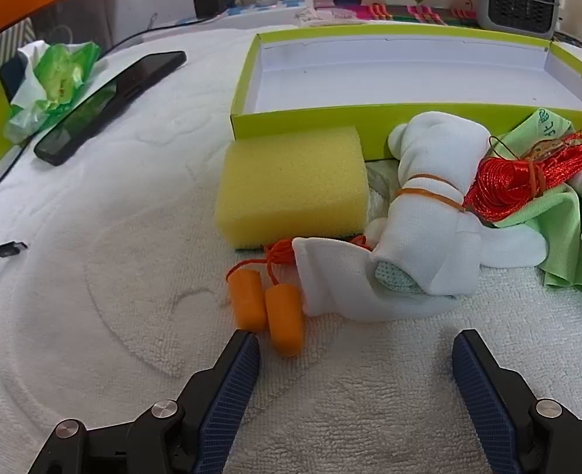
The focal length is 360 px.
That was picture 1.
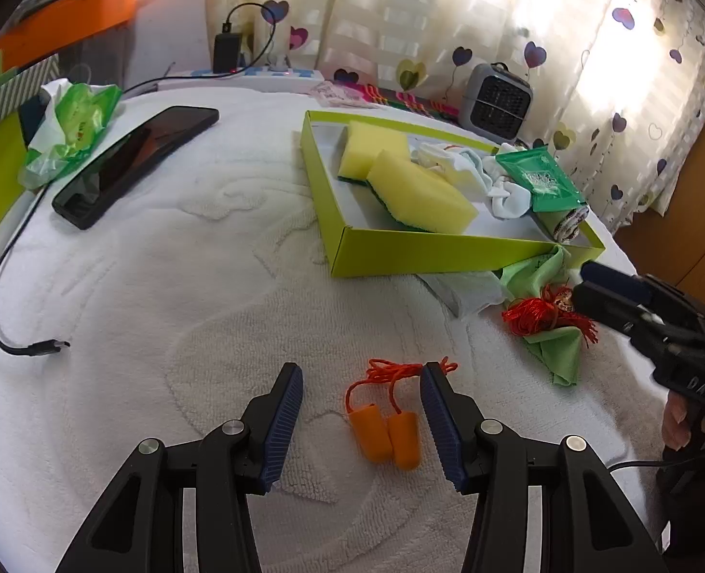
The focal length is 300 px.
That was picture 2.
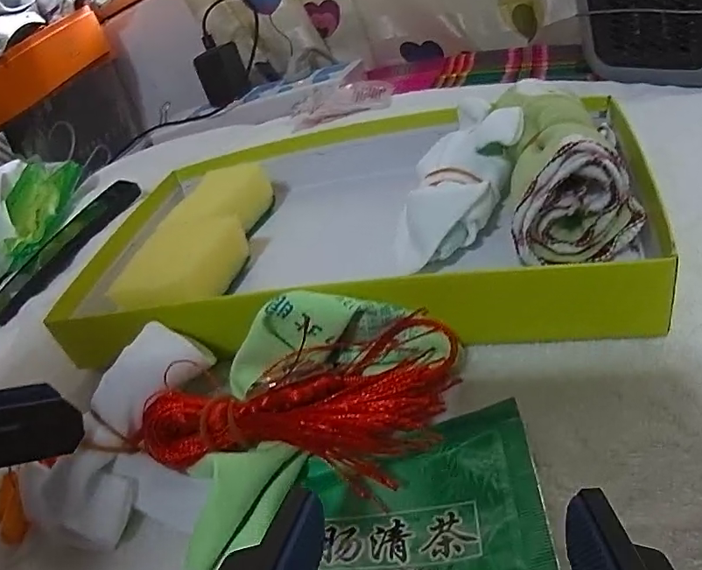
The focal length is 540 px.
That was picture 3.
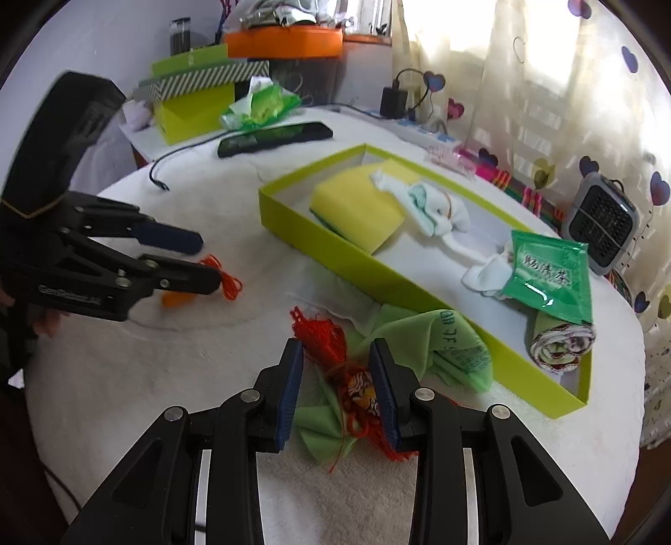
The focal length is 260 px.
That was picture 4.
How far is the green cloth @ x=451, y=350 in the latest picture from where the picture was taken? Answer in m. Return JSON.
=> {"answer_m": 0.127}
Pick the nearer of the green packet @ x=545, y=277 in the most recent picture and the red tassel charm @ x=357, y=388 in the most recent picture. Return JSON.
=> {"answer": "red tassel charm"}
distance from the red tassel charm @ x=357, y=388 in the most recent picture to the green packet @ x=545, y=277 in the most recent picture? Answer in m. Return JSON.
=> {"answer_m": 0.149}
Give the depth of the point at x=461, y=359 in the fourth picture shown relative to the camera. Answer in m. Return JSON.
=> {"answer_m": 0.126}
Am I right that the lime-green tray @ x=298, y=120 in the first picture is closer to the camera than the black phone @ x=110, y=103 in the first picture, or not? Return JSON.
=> {"answer": true}
